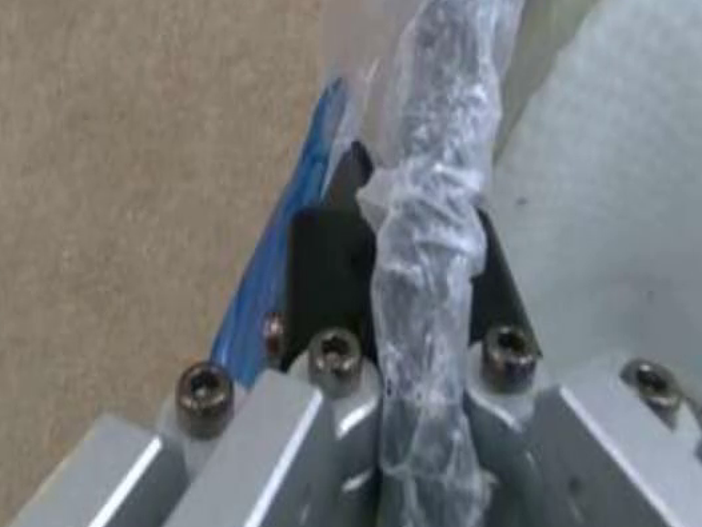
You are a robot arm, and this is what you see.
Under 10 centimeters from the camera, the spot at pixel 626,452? yep
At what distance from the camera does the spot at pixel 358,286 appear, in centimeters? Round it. 11 centimeters
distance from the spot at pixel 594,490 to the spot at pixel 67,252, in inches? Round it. 16 inches
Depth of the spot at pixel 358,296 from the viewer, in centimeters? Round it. 11 centimeters
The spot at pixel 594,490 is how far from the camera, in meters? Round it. 0.08 meters
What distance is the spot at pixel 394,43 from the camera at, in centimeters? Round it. 11 centimeters
